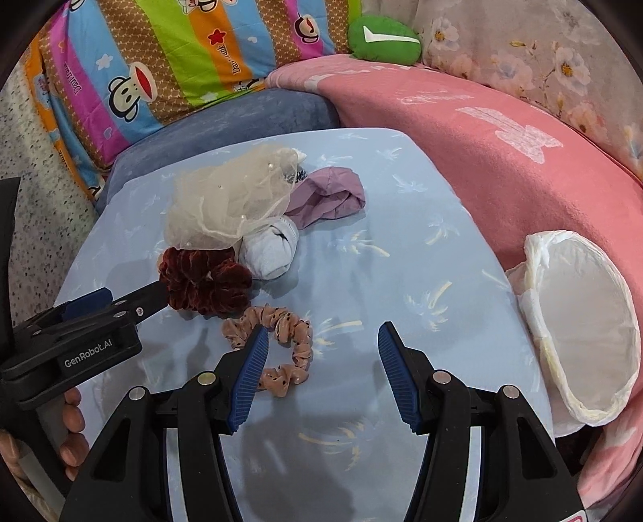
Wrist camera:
<question>Tell me the distance from the viewpoint to the tulle at x=229, y=200.</question>
<answer>Roughly 174 mm</answer>
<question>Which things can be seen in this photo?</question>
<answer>There are several scrunchies, a bundled white cloth, a white-lined bin, a pink blanket, a colorful monkey-print fabric, a green cushion-like item and black grippers.</answer>
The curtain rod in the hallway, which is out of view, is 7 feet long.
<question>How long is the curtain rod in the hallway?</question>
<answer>The curtain rod in the hallway is 7 feet long.</answer>
<question>From where the camera is, is the pink blanket at x=502, y=160 the more distant one compared to the mauve cloth at x=325, y=196?</question>
<answer>Yes</answer>
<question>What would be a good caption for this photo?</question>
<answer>Black grippers with blue pads reach toward scrunchies and soft fabric items on a light blue patterned surface.</answer>
<question>Would the point at x=339, y=298 be more than 460 mm from the camera in this shot?</question>
<answer>No</answer>
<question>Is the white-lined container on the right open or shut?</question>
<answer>Open at the top</answer>
<question>Depth to the red scrunchie at x=204, y=283, please.</question>
<answer>Roughly 195 mm</answer>
